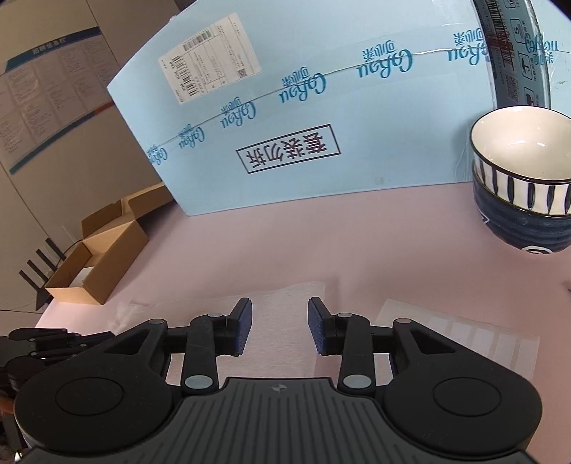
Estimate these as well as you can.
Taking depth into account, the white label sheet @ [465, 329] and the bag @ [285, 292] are 15.1cm apart.
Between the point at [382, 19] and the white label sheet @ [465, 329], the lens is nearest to the white label sheet @ [465, 329].
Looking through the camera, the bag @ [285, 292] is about 23.2cm away.
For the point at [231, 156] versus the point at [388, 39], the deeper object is the point at [231, 156].
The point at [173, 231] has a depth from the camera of 44.6cm.
